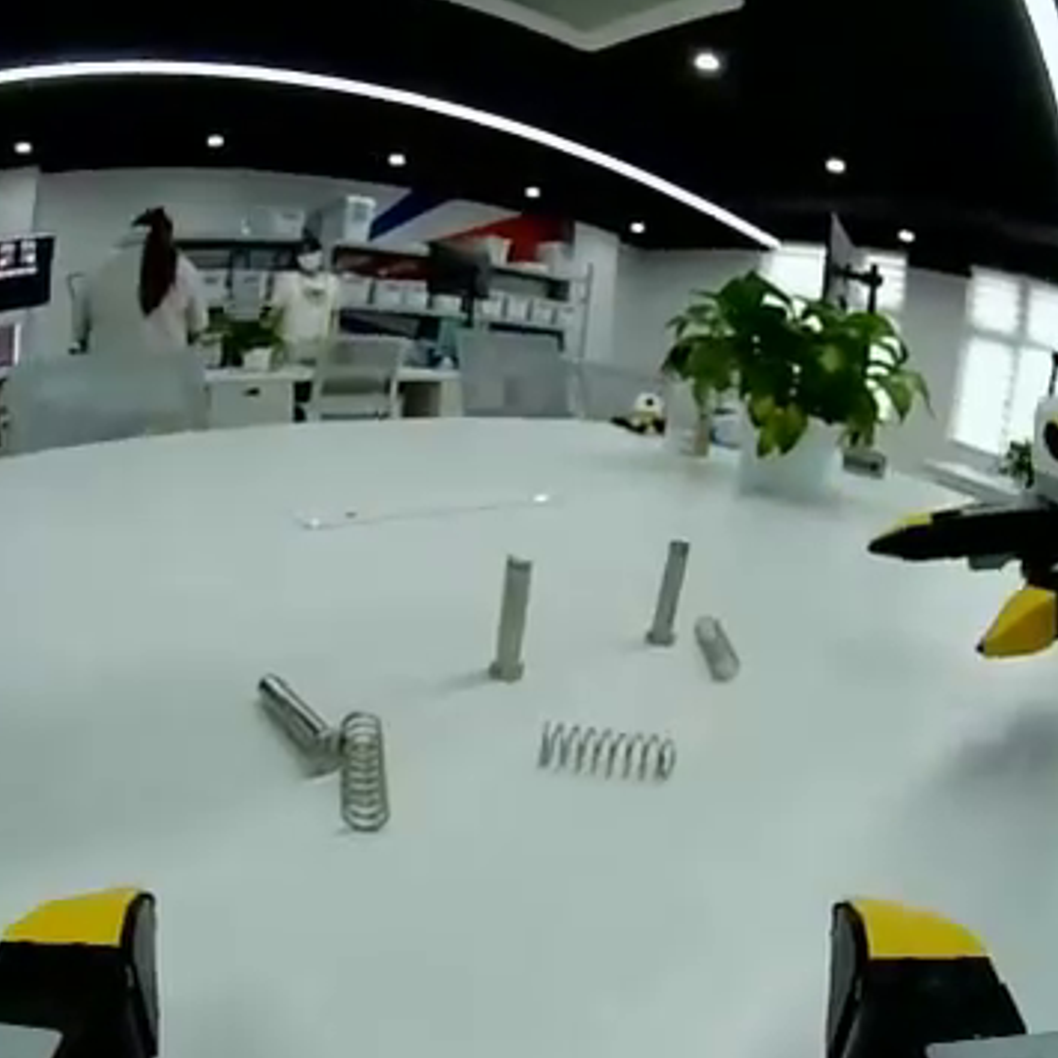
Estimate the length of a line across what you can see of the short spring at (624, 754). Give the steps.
Actual span ≈ 5.6 cm
Endpoints: (539, 744), (675, 761)
Apparent span = sqrt((675 - 539)^2 + (761 - 744)^2) = 137 px
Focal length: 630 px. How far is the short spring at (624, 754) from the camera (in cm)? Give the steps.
Depth = focal length * actual span / apparent span = 630 * 5.6 / 137 = 25.8 cm
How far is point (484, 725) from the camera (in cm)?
25.9
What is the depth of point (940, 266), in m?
3.89
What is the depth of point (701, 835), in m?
0.21
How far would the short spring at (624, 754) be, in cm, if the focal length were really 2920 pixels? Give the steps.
Depth = focal length * actual span / apparent span = 2920 * 5.6 / 137 = 119.4 cm
